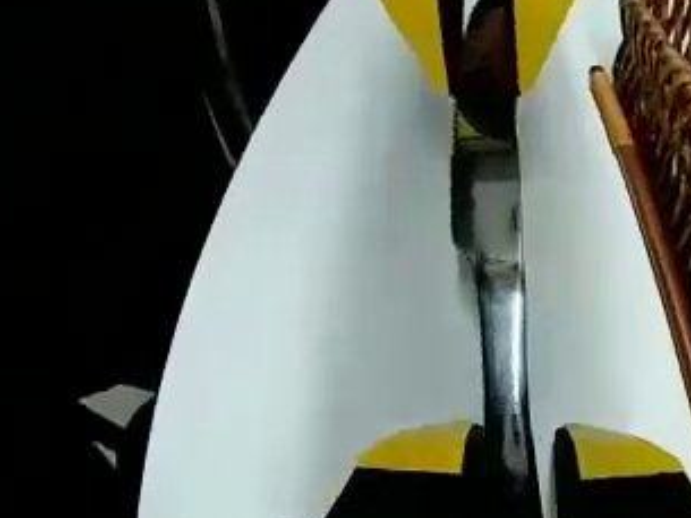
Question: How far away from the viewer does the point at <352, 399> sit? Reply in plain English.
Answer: I'd estimate 5.5 inches.

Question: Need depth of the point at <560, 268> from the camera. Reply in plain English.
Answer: 5.7 inches or so.

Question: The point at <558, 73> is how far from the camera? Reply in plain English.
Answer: The camera is 8.3 inches from the point at <558, 73>.

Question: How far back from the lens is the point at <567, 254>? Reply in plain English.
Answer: Roughly 5.8 inches from the viewpoint.

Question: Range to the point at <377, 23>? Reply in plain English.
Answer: Roughly 11.3 inches from the viewpoint.

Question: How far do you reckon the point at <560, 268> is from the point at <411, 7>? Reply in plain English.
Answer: Looks like 3.7 inches.

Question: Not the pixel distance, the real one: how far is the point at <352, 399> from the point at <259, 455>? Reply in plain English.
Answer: I get 1.4 inches.

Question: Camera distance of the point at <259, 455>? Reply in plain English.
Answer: Maybe 5.5 inches.

